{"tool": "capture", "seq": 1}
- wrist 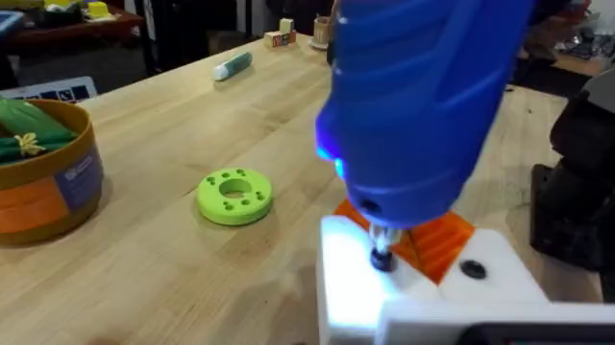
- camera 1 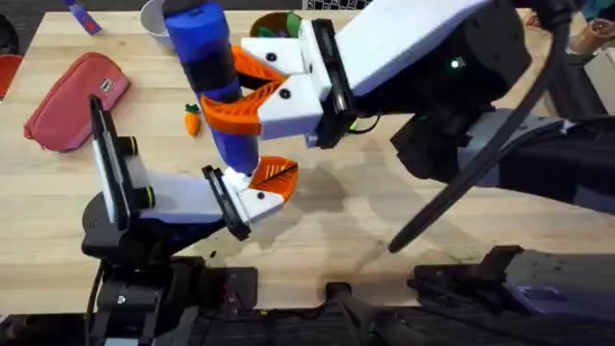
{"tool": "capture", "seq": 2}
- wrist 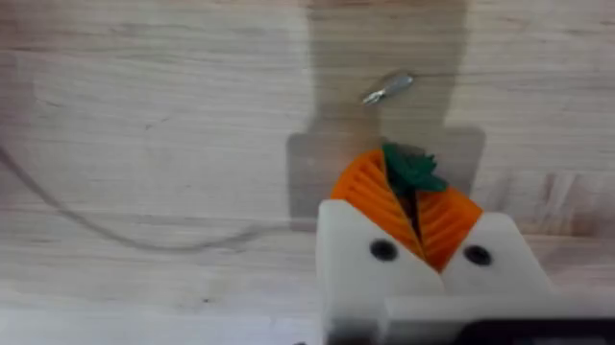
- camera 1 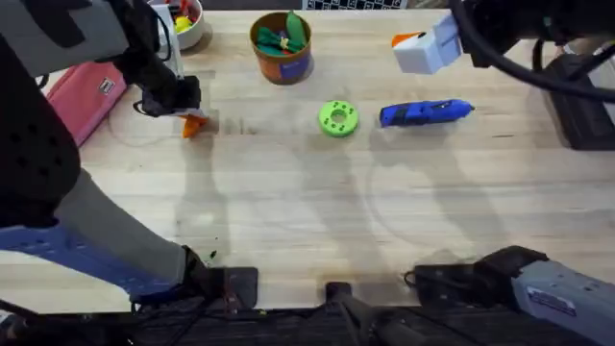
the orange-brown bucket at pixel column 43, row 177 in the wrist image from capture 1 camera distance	31.1 centimetres
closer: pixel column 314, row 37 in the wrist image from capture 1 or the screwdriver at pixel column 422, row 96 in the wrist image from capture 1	The screwdriver at pixel column 422, row 96 in the wrist image from capture 1
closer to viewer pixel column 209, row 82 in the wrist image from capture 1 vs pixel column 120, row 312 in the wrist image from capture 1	Pixel column 120, row 312 in the wrist image from capture 1
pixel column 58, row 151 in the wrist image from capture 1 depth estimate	31.1 centimetres
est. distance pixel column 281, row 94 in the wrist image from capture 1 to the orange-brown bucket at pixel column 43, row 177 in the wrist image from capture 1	45.5 centimetres
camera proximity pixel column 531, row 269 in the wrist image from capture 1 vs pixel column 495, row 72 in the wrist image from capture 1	Pixel column 495, row 72 in the wrist image from capture 1
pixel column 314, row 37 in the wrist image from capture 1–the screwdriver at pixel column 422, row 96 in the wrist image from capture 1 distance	92.0 centimetres
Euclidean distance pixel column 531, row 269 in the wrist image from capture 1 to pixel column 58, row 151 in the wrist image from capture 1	48.7 centimetres
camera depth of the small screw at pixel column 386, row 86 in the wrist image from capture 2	17.6 centimetres
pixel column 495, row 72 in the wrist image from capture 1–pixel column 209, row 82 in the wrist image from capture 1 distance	67.7 centimetres
